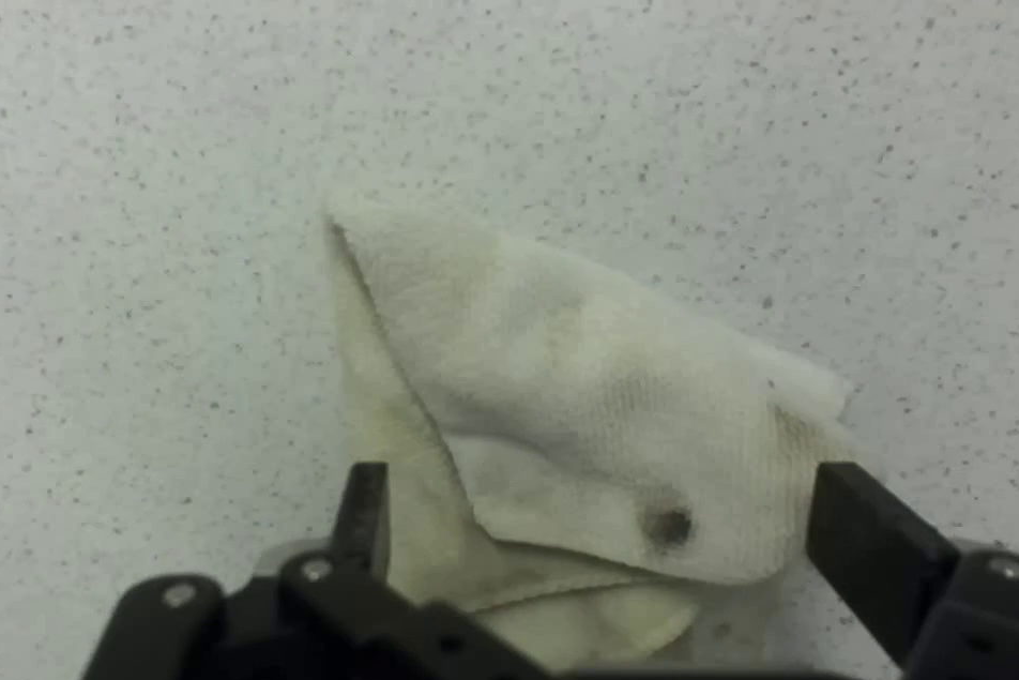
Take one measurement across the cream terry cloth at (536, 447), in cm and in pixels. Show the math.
Physical size ≈ 13.0 cm
Opposite edges: (341, 355), (784, 564)
Size in the image = √((784 - 341)² + (564 - 355)²) = 490 px
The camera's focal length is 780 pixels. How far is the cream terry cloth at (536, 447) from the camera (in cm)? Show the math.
Depth = focal length · physical size / size in the image = 780 · 13.0 / 490 = 20.7 cm
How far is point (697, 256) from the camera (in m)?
0.217
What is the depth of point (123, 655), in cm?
9.6
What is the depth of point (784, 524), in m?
0.200
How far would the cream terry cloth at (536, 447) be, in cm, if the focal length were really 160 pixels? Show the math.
Depth = focal length · physical size / size in the image = 160 · 13.0 / 490 = 4.2 cm
